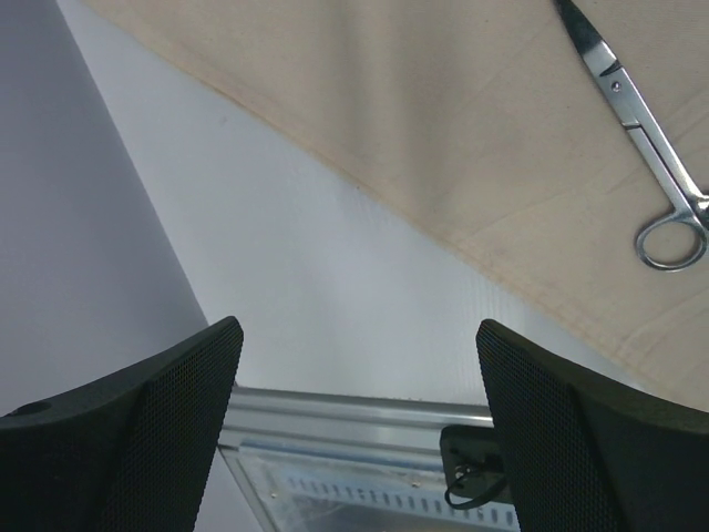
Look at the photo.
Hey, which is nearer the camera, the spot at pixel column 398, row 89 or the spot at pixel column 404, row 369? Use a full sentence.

Comparing the spot at pixel column 398, row 89 with the spot at pixel column 404, row 369, the nearer to the camera is the spot at pixel column 398, row 89.

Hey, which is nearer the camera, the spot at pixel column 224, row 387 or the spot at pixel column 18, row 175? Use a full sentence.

Comparing the spot at pixel column 224, row 387 with the spot at pixel column 18, row 175, the nearer to the camera is the spot at pixel column 224, row 387.

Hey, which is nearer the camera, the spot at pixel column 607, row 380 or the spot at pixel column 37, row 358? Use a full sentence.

Comparing the spot at pixel column 607, row 380 with the spot at pixel column 37, row 358, the nearer to the camera is the spot at pixel column 607, row 380.

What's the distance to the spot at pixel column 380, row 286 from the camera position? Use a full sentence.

The spot at pixel column 380, row 286 is at a depth of 25.0 centimetres.

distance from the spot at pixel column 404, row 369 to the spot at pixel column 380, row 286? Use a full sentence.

A string stretched from the spot at pixel column 404, row 369 to the spot at pixel column 380, row 286 would measure 6.6 centimetres.

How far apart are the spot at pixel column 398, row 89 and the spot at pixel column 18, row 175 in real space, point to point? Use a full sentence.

The spot at pixel column 398, row 89 and the spot at pixel column 18, row 175 are 21.8 centimetres apart.

